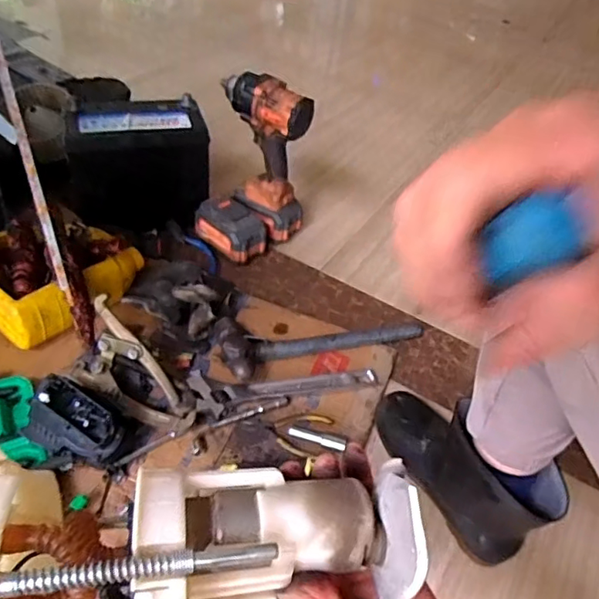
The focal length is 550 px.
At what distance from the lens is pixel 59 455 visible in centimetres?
66.7

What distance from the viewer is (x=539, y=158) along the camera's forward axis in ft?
0.509

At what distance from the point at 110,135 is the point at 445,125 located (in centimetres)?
92.4

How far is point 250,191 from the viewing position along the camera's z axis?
1.042 metres

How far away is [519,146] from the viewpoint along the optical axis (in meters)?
0.157

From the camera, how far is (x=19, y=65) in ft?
4.064

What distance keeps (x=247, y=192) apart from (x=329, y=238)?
181 mm

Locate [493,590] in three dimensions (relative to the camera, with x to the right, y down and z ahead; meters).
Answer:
(0.227, 0.340, 0.643)

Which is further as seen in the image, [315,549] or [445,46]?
[445,46]

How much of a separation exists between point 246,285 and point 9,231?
0.382 m

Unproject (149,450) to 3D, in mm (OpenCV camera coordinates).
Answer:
(-195, 196, 713)

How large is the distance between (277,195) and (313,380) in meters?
0.381

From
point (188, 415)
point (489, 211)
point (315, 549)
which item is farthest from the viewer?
point (188, 415)

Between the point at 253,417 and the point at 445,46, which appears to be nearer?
the point at 253,417

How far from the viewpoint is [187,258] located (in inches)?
40.39

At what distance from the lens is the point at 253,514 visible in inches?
9.68

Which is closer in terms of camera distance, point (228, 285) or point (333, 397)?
point (333, 397)

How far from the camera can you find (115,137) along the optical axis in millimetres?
920

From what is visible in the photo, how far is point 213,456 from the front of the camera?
2.341ft

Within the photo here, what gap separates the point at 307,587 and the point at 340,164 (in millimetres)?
1243

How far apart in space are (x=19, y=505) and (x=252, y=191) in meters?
0.827

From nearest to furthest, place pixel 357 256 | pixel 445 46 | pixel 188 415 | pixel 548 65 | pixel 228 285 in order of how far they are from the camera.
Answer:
1. pixel 188 415
2. pixel 228 285
3. pixel 357 256
4. pixel 548 65
5. pixel 445 46

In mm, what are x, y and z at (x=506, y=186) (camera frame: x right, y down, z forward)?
(58, -32, 154)
